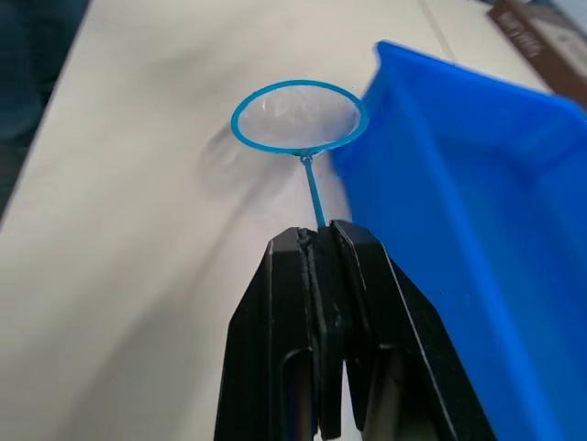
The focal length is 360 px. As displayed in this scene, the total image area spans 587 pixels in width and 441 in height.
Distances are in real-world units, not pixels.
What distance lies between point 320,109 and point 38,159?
0.154 meters

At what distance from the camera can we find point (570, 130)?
291 mm

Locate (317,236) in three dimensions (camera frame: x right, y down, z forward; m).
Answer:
(0.006, 0.004, 0.083)

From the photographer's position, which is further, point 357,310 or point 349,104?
point 349,104

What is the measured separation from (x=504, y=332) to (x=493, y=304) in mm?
10

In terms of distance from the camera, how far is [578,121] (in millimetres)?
286

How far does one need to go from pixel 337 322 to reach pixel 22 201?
0.590 feet

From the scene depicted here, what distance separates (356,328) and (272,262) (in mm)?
20

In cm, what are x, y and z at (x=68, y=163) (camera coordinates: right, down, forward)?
(-12.1, -2.9, 19.2)

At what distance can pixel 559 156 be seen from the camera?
30.1 centimetres

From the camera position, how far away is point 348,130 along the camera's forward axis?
0.187m

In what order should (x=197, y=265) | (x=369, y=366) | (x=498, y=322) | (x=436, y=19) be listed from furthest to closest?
(x=436, y=19) → (x=197, y=265) → (x=498, y=322) → (x=369, y=366)

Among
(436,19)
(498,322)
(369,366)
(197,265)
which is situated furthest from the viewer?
(436,19)

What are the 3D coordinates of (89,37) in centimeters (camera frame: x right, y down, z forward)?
(-14.5, -12.9, 25.4)

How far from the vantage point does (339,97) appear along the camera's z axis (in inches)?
8.00

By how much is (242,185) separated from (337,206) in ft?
0.215

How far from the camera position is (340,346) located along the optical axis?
63mm

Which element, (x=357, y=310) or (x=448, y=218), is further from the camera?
(x=448, y=218)

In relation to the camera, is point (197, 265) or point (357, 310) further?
point (197, 265)

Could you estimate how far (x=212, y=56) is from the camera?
291 mm

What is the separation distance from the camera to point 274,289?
6.5cm

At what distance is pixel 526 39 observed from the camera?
59.1 centimetres

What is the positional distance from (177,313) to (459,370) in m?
0.140
